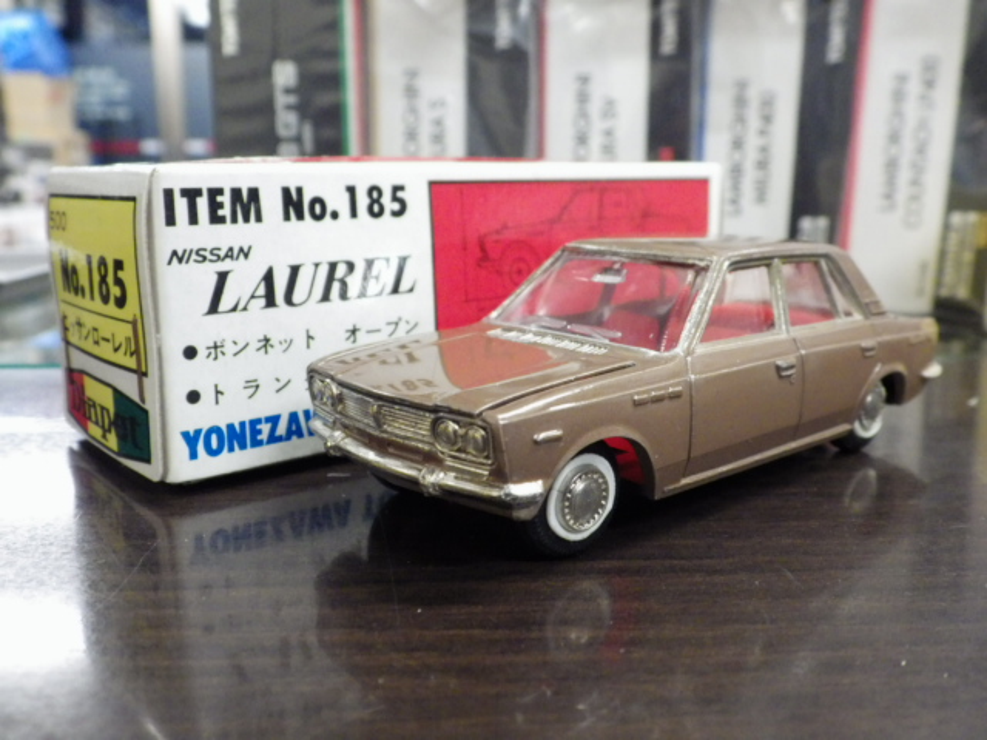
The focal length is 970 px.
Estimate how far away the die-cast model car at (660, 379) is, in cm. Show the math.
Edge pixels: (334, 454), (858, 265)
Physical span ≈ 8.5 cm
Span in pixels = √((858 − 334)² + (454 − 265)²) = 557 px
Distance from the camera = focal length × physical span ÷ span in pixels = 970 × 8.5 ÷ 557 = 14.8 cm
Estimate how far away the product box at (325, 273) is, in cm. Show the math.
Edge pixels: (50, 261), (718, 227)
Physical span ≈ 13.1 cm
Span in pixels = √((718 − 50)² + (261 − 227)²) = 669 px
Distance from the camera = focal length × physical span ÷ span in pixels = 970 × 13.1 ÷ 669 = 19.0 cm
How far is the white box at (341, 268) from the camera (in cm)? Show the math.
Edge pixels: (50, 264), (716, 230)
Physical span ≈ 13.1 cm
Span in pixels = √((716 − 50)² + (264 − 230)²) = 667 px
Distance from the camera = focal length × physical span ÷ span in pixels = 970 × 13.1 ÷ 667 = 19.1 cm
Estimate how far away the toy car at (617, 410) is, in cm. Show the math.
Edge pixels: (331, 450), (856, 263)
Physical span ≈ 8.5 cm
Span in pixels = √((856 − 331)² + (450 − 263)²) = 557 px
Distance from the camera = focal length × physical span ÷ span in pixels = 970 × 8.5 ÷ 557 = 14.8 cm
